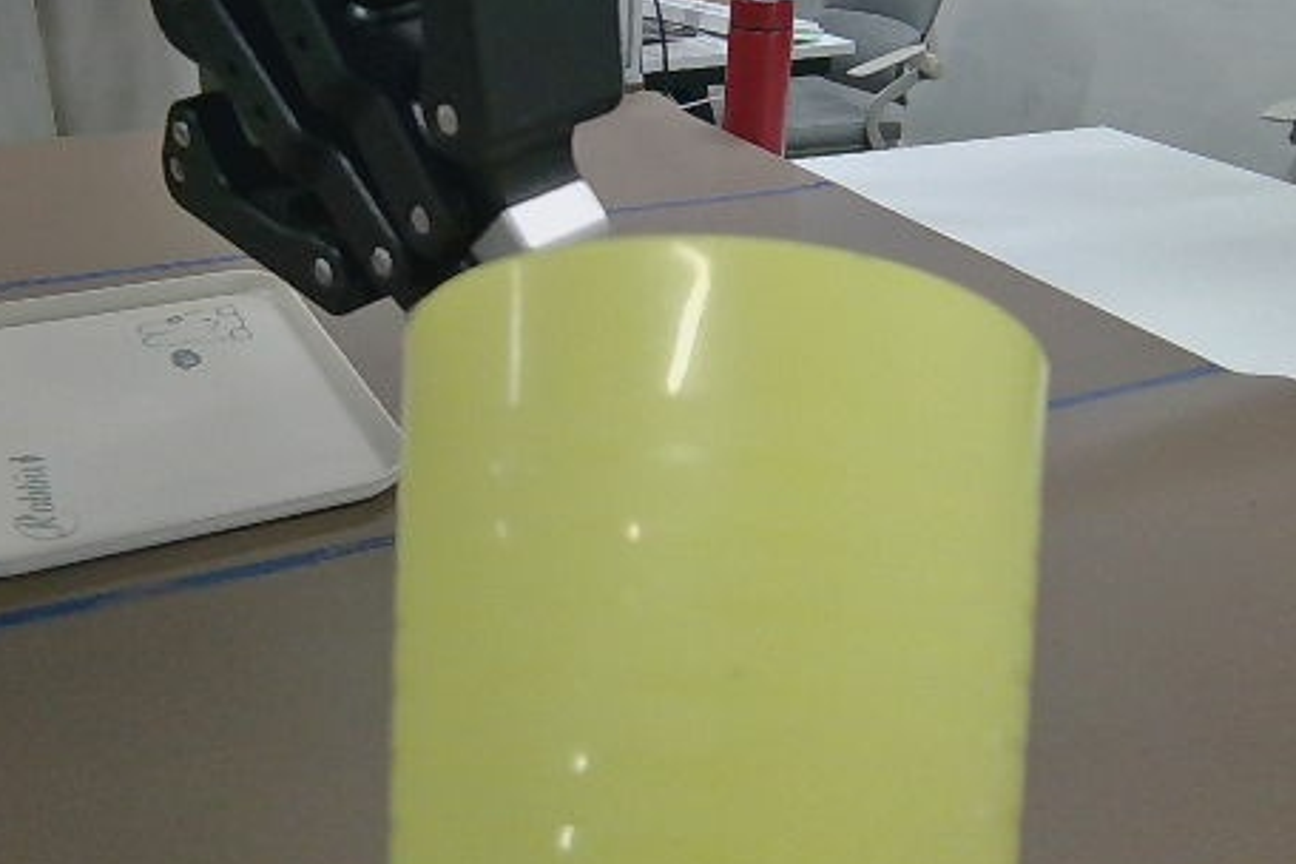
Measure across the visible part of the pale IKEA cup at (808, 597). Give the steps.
Physical size ≈ 6.9 cm
Endpoints: (400, 588), (1034, 603)
Apparent size = √((1034 − 400)² + (603 − 588)²) = 634 px
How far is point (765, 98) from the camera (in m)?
1.309
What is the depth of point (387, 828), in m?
0.433
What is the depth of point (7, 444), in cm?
67.8
